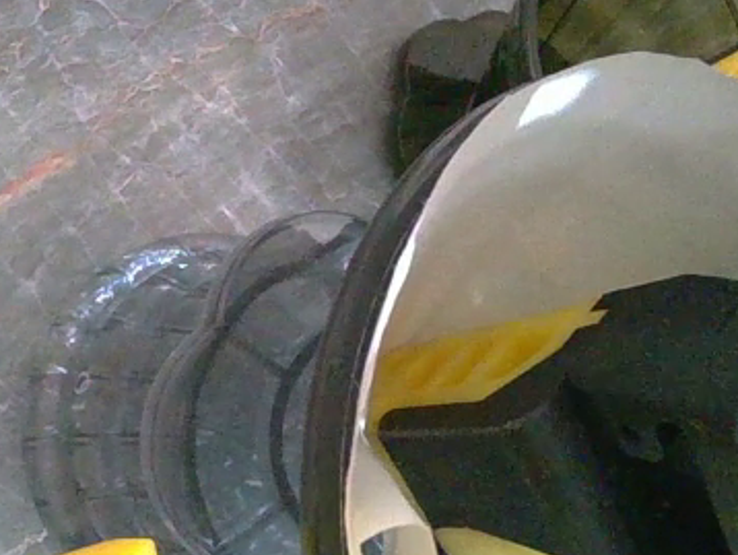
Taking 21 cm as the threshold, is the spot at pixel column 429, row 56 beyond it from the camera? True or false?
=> true
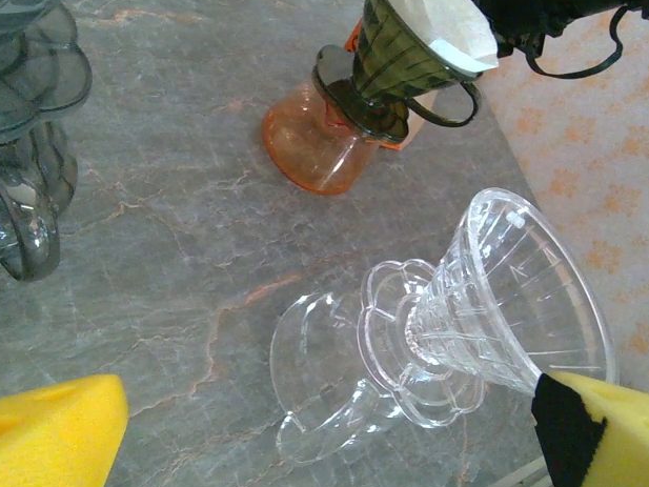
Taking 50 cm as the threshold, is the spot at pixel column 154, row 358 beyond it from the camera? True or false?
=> false
